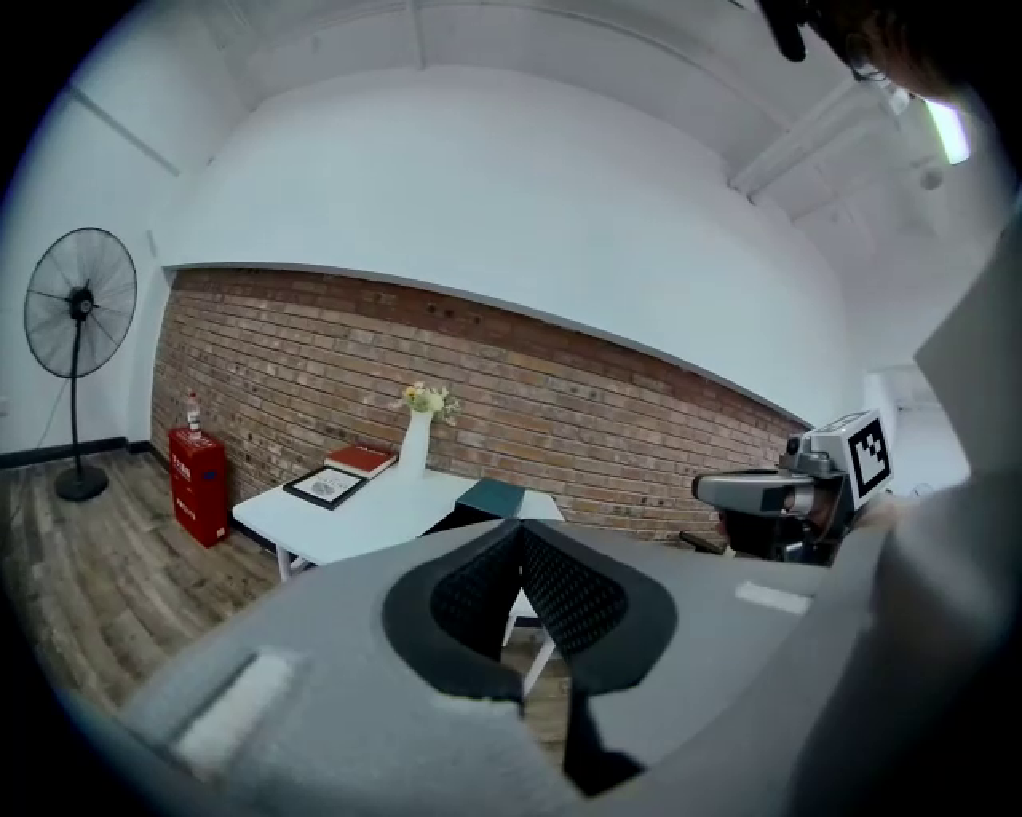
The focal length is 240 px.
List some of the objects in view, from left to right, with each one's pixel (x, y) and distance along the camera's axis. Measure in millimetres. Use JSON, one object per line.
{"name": "red book", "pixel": [366, 461], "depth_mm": 724}
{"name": "white vase", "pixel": [415, 444], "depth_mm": 789}
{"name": "flower bouquet", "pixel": [425, 402], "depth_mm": 778}
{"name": "dark green book", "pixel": [487, 500], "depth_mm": 633}

